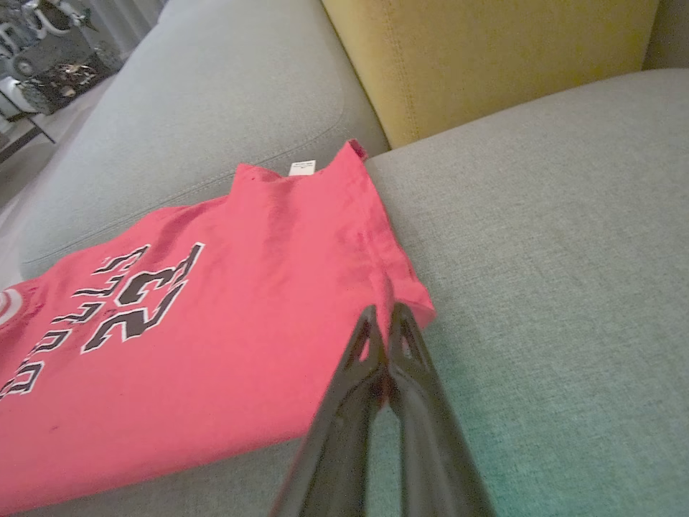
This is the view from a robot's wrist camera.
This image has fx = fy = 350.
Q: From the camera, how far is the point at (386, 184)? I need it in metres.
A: roughly 0.282 metres
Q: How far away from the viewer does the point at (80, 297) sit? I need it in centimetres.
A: roughly 26.7 centimetres
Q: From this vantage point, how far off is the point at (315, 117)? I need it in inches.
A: roughly 18.7 inches
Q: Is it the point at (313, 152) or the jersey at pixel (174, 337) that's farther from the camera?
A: the point at (313, 152)
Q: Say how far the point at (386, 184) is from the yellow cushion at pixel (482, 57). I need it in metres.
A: roughly 0.183 metres
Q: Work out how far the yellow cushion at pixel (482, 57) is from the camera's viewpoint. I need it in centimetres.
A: roughly 34.6 centimetres
